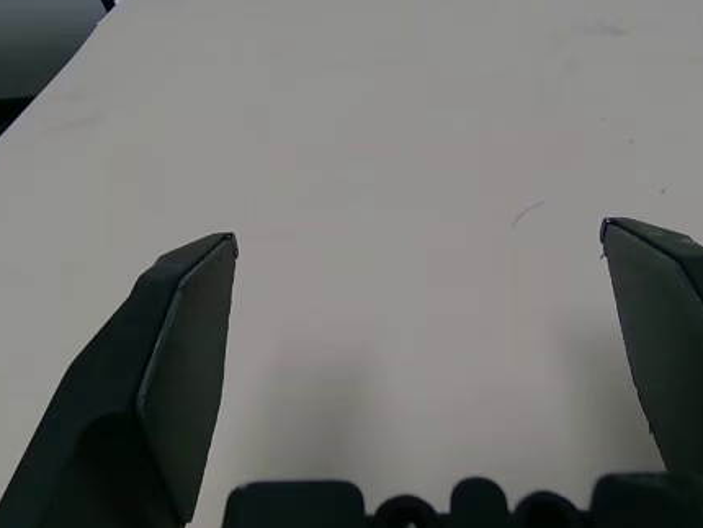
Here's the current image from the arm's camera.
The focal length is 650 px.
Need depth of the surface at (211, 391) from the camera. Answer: 10.8 centimetres
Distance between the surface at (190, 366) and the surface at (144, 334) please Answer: 1.2 centimetres
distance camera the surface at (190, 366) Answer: 10.0 centimetres
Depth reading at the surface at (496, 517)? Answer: 6.3 centimetres
